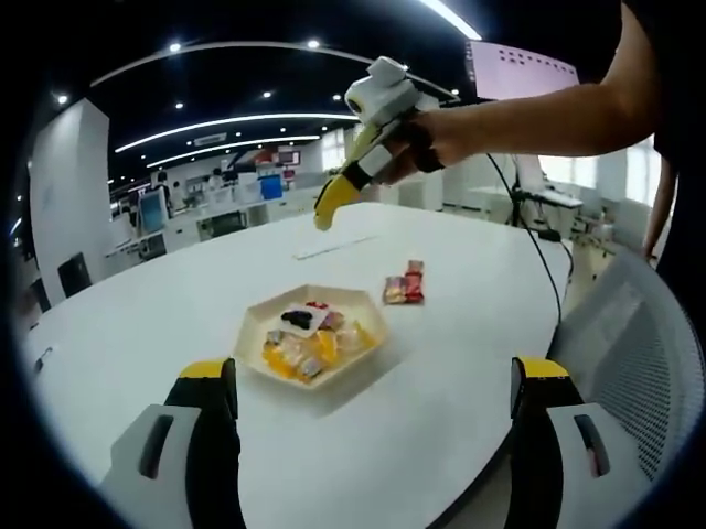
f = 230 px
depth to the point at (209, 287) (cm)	47.7
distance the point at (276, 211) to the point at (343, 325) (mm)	2382
